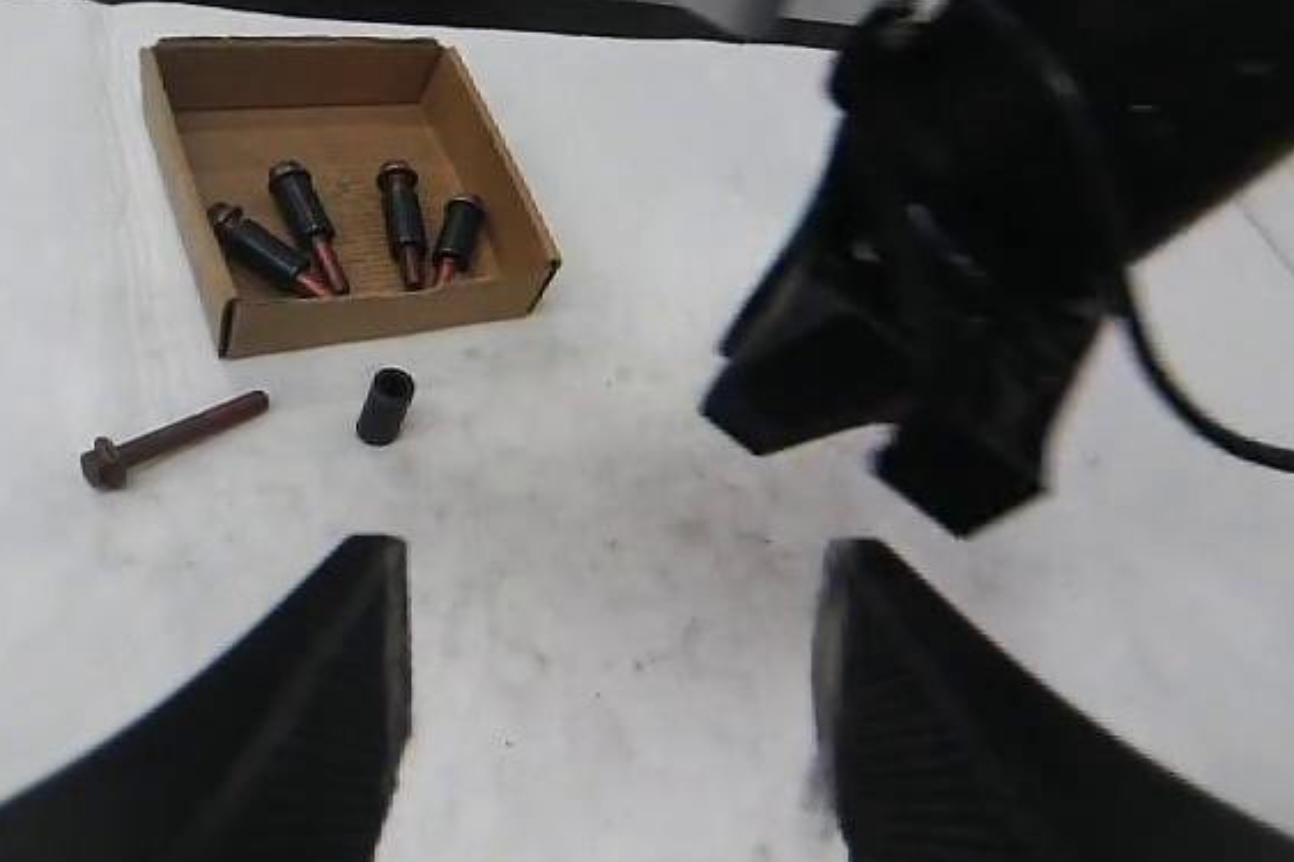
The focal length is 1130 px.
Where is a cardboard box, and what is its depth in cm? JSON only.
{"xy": [235, 106], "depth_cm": 56.6}
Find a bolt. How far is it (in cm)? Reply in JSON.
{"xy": [106, 463], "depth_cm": 41.7}
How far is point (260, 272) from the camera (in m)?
0.502
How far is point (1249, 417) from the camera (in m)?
0.703
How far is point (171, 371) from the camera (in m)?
0.467
